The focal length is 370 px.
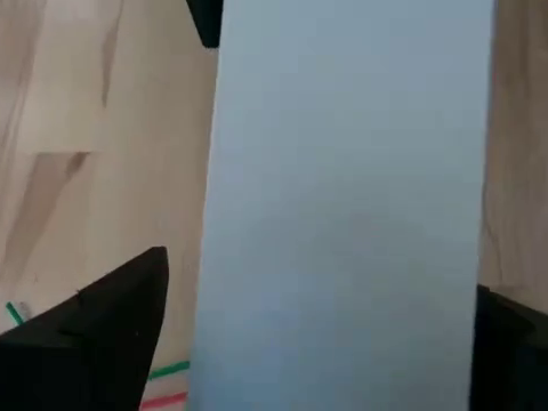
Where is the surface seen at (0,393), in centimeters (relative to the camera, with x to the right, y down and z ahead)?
(-2.9, 2.0, 3.7)

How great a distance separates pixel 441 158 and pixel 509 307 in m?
0.036

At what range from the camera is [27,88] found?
16.4 cm

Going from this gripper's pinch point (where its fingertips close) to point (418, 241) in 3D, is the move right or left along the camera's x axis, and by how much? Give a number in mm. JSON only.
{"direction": "right", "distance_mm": 23}

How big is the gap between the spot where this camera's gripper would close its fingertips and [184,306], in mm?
42

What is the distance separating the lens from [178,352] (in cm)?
12.6

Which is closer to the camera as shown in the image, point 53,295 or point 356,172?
point 356,172

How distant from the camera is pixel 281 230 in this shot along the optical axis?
6.4 cm

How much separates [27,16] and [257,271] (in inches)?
7.65

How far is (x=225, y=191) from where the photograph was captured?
0.065 m

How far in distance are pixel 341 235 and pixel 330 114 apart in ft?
0.068

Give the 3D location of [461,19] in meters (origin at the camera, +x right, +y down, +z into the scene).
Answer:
(0.031, -0.031, 0.065)

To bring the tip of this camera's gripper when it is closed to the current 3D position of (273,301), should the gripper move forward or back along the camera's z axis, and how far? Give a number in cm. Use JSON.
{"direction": "back", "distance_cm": 4.6}

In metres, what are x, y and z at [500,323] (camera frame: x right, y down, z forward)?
(0.040, 0.021, 0.070)

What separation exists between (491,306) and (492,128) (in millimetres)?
75

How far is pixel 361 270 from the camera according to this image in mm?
63

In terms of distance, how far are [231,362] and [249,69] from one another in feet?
0.169

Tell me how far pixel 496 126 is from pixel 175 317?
0.414 ft

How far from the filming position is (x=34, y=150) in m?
0.155

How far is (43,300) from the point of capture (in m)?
0.137

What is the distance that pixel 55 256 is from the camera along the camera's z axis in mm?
141

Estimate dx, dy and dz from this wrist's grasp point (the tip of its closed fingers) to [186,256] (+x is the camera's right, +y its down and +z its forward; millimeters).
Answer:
(-33, 0, 24)

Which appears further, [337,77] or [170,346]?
[170,346]

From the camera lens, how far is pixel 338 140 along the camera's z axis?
0.212 feet
